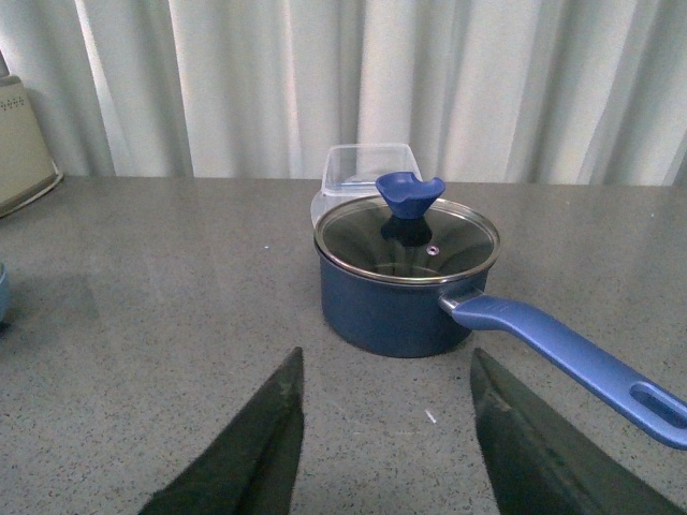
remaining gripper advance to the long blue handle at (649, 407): 7.0 cm
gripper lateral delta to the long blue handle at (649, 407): 14.3 cm to the right
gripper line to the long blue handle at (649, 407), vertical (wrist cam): 9.7 cm down
